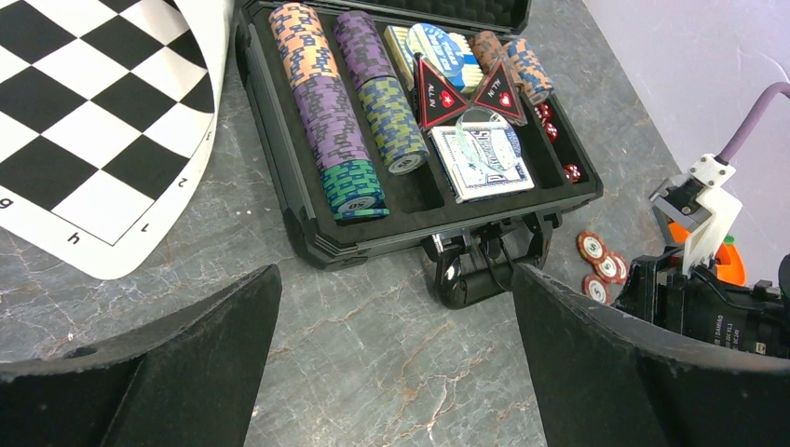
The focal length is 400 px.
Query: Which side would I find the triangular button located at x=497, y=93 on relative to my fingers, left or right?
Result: I'd say right.
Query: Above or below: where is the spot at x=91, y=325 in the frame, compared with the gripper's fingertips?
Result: In the frame, the spot at x=91, y=325 is below the gripper's fingertips.
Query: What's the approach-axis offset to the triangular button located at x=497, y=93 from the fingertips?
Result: It's 25.3 centimeters.
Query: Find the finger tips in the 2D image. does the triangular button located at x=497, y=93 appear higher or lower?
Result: In the 2D image, the triangular button located at x=497, y=93 appears higher than the finger tips.
